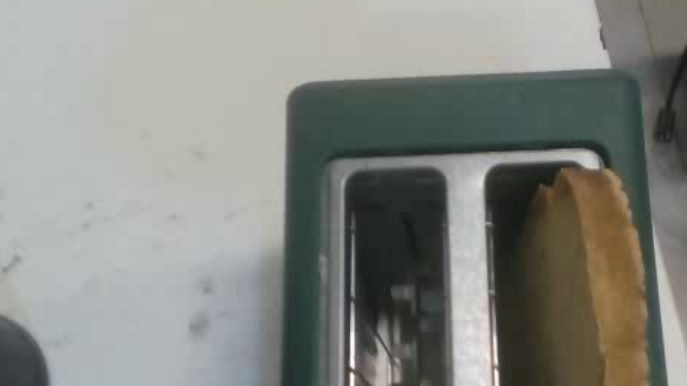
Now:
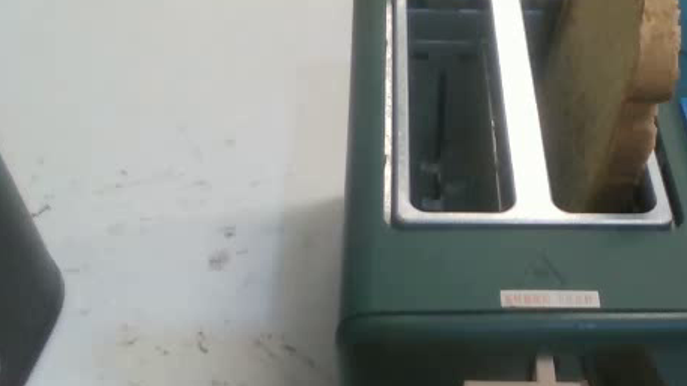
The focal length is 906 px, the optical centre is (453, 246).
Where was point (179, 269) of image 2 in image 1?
[160, 339]
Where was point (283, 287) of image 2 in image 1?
[267, 360]
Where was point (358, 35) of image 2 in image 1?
[291, 256]
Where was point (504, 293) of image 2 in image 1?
out of view
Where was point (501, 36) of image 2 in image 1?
[458, 265]
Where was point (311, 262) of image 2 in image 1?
hidden
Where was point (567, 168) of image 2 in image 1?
out of view
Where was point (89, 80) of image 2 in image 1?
[38, 68]
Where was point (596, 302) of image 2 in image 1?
out of view
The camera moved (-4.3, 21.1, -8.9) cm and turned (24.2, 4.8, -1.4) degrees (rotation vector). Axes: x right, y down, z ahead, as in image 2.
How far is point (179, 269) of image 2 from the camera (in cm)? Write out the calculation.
In image 1: (160, 339)
Lens distortion: small
With the camera's turn undone = (160, 339) rotated by (-24.2, -4.8, 1.4) degrees = (13, 772)
Shift in y = 772 − 269 = 503 px
Pixels from centre = 772 − 246 = 526 px
Depth = (focal length × move down − pixels from centre × move ahead) / shift = (906 × 21.1 − 526 × (-8.9)) / 503 = (19116.6 − (-4681.4)) / 503 = 23798 / 503 = 47.3 cm
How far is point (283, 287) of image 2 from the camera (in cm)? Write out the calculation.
In image 1: (267, 360)
Lens distortion: small
With the camera's turn undone = (267, 360) rotated by (-24.2, -4.8, 1.4) degrees = (139, 800)
Shift in y = 800 − 287 = 513 px
Pixels from centre = 800 − 246 = 554 px
Depth = (focal length × move down − pixels from centre × move ahead) / shift = (906 × 21.1 − 554 × (-8.9)) / 513 = (19116.6 − (-4930.6)) / 513 = 24047.2 / 513 = 46.9 cm
